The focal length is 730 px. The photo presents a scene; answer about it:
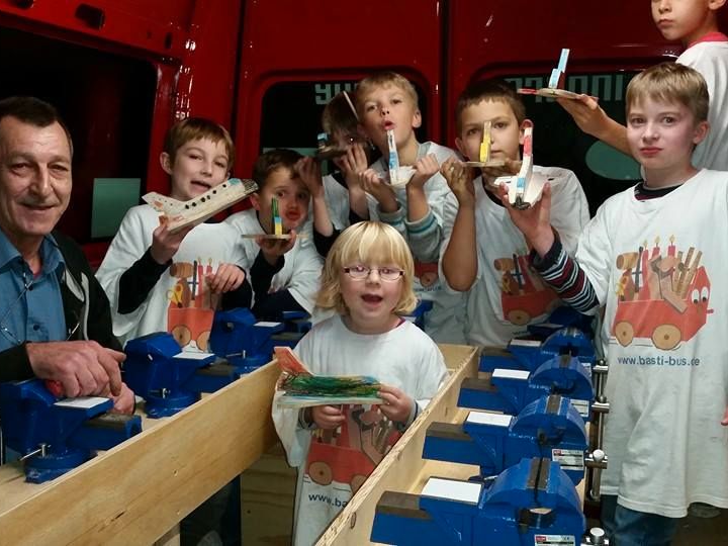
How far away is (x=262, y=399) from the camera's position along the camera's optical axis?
2191 mm

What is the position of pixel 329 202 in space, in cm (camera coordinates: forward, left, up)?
(309, 15, 30)

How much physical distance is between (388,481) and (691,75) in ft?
4.55

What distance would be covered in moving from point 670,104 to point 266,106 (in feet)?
6.86

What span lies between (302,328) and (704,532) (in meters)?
1.60

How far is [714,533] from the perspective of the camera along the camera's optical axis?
2563mm

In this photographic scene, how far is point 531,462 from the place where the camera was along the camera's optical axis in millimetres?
1180

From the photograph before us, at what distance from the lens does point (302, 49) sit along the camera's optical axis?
3455mm

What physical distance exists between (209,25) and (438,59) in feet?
3.49

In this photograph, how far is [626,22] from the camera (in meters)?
2.98

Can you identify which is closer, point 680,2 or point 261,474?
point 680,2

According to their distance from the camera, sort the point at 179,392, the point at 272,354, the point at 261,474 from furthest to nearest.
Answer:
the point at 261,474
the point at 272,354
the point at 179,392

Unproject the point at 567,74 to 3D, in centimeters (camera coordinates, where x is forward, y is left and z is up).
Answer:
(310, -87, 84)

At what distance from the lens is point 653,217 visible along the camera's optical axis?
82.6 inches

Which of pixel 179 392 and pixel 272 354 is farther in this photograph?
pixel 272 354

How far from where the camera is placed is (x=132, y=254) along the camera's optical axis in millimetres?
2630

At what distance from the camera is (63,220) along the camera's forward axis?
2.91 metres

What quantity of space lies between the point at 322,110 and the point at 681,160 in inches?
72.8

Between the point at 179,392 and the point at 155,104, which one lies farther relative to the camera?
the point at 155,104

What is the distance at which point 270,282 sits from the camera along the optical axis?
2.84 meters

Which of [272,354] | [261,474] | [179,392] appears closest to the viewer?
[179,392]

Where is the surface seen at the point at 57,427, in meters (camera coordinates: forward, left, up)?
(1.51, 0.63, -0.32)

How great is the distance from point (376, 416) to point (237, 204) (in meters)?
1.84
